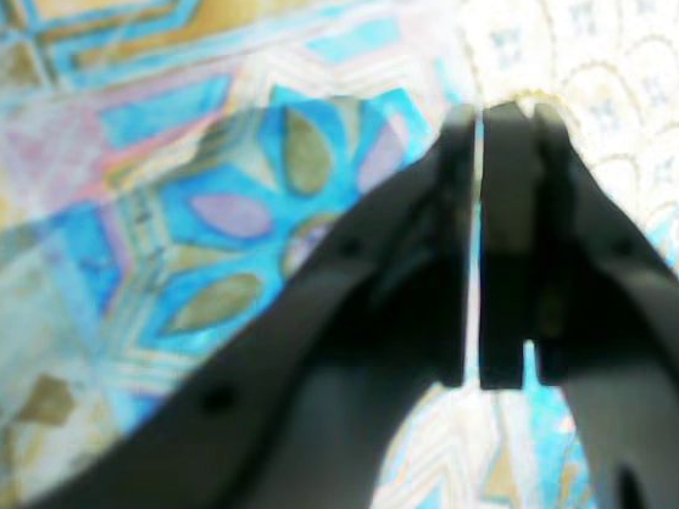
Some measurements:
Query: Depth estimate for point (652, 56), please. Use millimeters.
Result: 180 mm or so.
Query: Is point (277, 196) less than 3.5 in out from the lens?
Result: no
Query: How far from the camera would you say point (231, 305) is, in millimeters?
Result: It's 139 mm away.
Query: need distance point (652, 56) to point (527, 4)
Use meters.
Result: I'd say 0.054 m.
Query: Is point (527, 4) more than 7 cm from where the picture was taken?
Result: yes
